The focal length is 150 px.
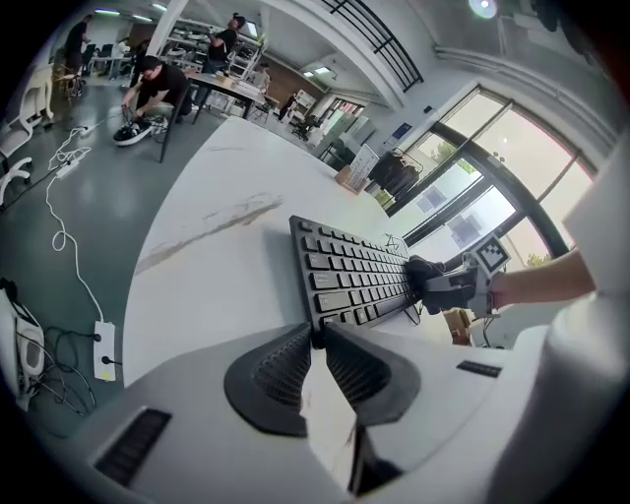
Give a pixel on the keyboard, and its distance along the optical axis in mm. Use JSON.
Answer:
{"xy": [353, 276], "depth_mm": 163}

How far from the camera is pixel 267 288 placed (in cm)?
11.4

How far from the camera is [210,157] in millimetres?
154

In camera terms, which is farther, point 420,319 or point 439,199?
point 439,199

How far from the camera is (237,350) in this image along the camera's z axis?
0.246 ft

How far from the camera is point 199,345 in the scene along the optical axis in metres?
0.06

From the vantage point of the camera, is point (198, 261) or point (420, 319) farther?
point (420, 319)

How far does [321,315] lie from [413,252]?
3055 mm

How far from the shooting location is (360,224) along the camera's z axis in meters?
0.34

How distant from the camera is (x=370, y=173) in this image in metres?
2.92

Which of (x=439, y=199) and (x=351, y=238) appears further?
(x=439, y=199)

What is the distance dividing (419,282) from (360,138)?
449.3 cm

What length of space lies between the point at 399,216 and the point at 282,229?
10.912 feet

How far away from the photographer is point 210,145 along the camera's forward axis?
16.7cm

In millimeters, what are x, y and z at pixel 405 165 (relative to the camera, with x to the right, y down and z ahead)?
(1683, -1598, 2364)

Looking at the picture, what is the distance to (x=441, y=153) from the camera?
2264 mm

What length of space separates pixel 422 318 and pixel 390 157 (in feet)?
10.89

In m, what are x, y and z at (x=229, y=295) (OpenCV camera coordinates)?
(-0.060, 0.032, 0.093)
